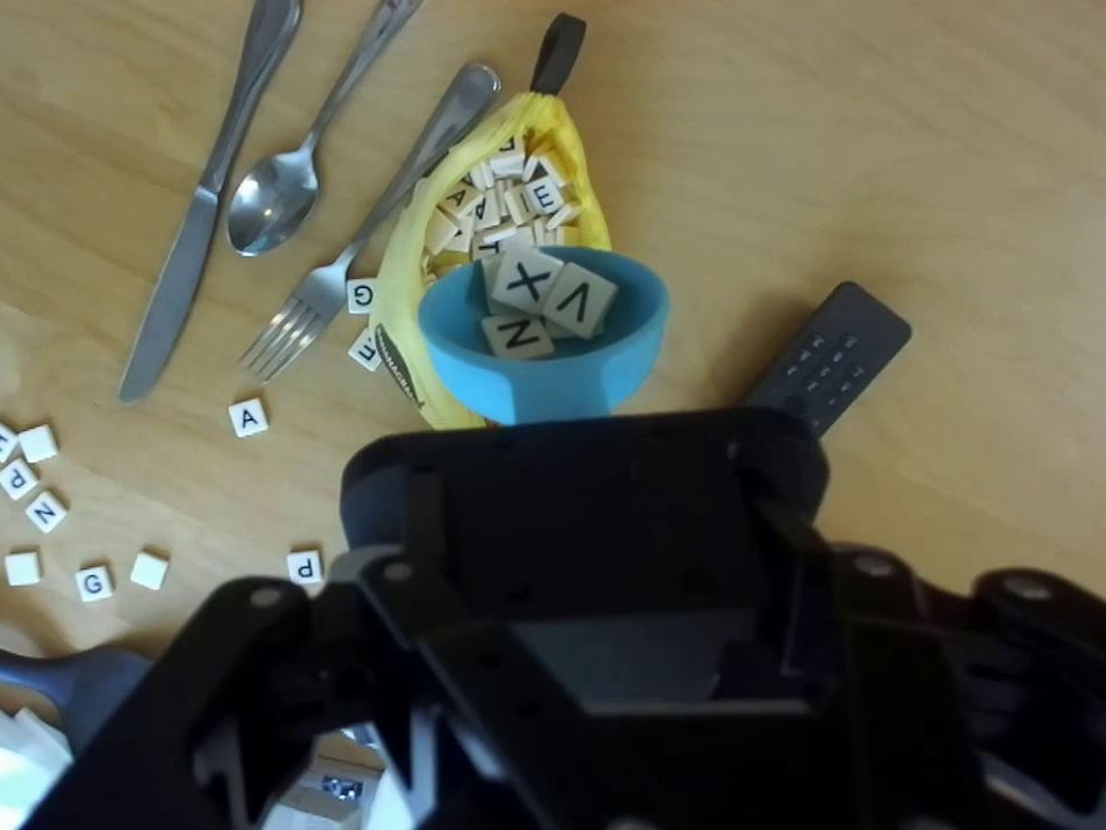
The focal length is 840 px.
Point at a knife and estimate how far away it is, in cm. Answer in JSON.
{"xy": [184, 254], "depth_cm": 48.4}
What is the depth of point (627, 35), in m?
0.451
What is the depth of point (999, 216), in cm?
44.4
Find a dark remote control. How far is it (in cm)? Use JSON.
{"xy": [830, 356], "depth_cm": 43.3}
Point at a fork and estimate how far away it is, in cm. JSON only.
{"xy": [322, 297], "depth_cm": 48.1}
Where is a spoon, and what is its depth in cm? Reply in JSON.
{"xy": [275, 201], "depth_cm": 46.3}
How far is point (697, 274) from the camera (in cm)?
46.3
